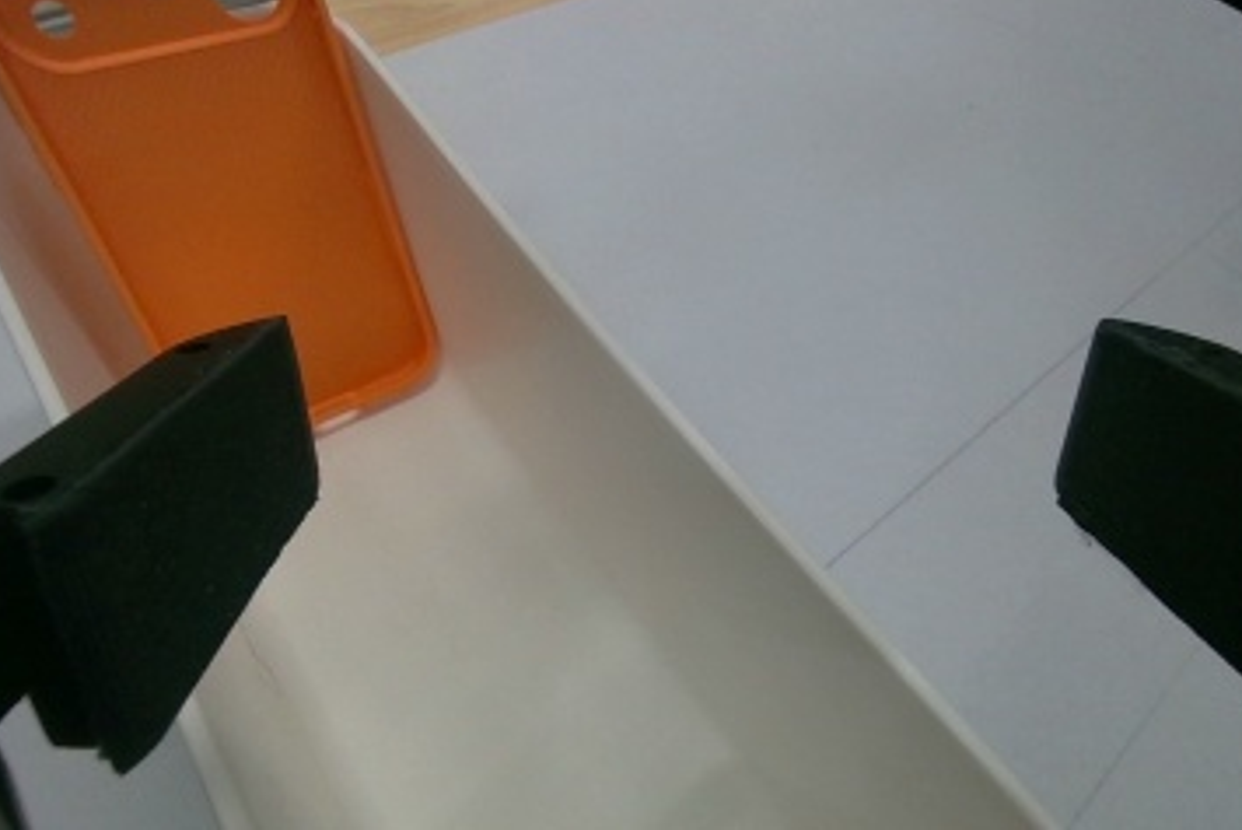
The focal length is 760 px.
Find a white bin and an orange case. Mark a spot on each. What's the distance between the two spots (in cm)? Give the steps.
White bin: at (547, 646), depth ≈ 20.9 cm
Orange case: at (187, 103), depth ≈ 19.0 cm
Gap across the image ≈ 16.9 cm
Depth gap = 20.9 - 19.0 = 1.9 cm
Total distance = √(gap across the image² + depth gap²) = √(16.9² + 1.9²) = 17.0 cm
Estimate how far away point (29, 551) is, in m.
0.053
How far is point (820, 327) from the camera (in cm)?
29.1
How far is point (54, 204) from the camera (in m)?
0.198
